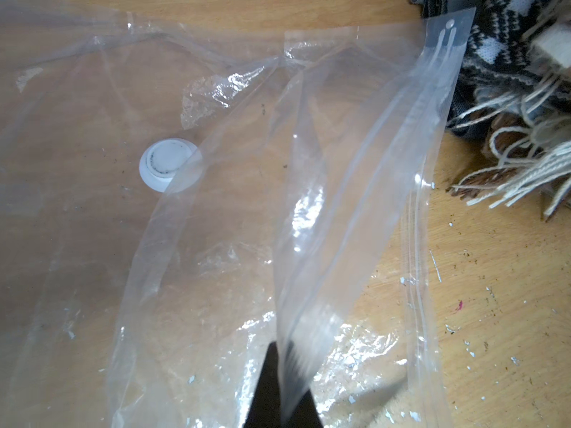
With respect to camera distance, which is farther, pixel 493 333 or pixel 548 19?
pixel 493 333

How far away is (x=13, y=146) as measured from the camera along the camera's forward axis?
0.208 metres

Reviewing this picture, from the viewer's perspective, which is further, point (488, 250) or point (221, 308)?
point (488, 250)

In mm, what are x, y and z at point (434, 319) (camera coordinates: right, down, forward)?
(147, 98, 247)

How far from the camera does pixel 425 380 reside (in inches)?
9.17

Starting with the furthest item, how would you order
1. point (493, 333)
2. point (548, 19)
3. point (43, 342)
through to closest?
1. point (493, 333)
2. point (548, 19)
3. point (43, 342)

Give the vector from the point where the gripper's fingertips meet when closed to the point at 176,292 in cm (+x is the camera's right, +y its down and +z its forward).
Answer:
(-9.0, 1.4, 10.8)

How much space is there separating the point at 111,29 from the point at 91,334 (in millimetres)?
291

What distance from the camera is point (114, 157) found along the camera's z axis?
221 millimetres

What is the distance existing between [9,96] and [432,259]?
451mm

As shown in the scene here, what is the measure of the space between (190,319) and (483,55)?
359mm

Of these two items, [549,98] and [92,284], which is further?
[549,98]

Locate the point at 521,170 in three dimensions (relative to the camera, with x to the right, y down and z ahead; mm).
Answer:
(247, -43, 265)

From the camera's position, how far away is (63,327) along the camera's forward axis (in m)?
0.183

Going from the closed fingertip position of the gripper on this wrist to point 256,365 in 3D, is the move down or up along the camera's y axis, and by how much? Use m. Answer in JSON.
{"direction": "down", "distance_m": 0.071}

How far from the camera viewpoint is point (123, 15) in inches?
10.21

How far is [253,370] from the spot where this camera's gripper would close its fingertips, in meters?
0.132

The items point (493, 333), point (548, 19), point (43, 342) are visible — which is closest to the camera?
point (43, 342)

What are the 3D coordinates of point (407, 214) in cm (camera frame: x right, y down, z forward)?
(13.1, 0.1, 26.8)

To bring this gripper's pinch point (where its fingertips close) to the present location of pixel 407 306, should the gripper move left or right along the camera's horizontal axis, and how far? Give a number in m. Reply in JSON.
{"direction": "right", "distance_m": 0.125}

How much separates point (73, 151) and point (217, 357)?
0.733 ft

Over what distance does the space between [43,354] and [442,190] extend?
404 millimetres

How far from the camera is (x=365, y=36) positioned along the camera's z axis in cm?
31.8

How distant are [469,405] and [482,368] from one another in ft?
0.115

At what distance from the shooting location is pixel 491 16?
23.8 cm

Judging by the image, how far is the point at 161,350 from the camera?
7.54 inches

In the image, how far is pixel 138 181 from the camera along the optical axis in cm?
22.0
